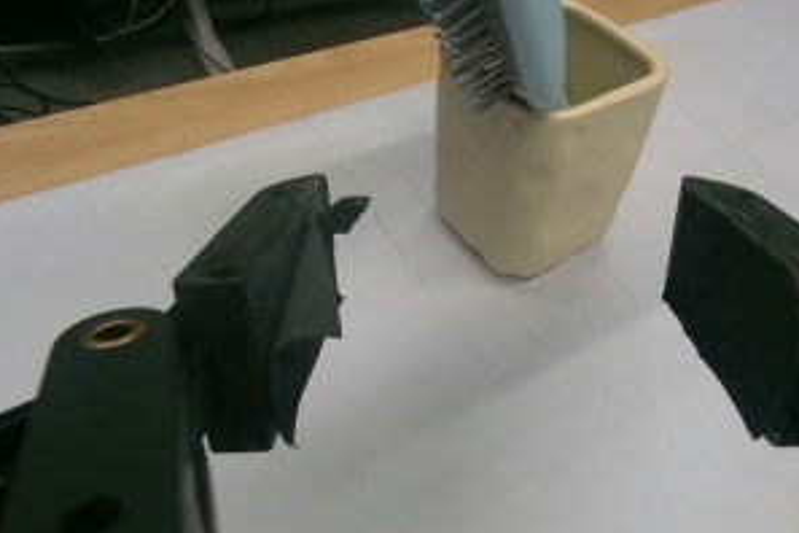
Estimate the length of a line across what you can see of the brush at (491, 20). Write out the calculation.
Actual size ≈ 4.1 cm
Edges: (432, 23), (561, 18)
Apparent size = sqrt((561 - 432)^2 + (23 - 18)^2) = 129 px
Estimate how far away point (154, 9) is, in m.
1.640
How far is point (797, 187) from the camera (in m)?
0.378
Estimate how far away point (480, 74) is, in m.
0.194
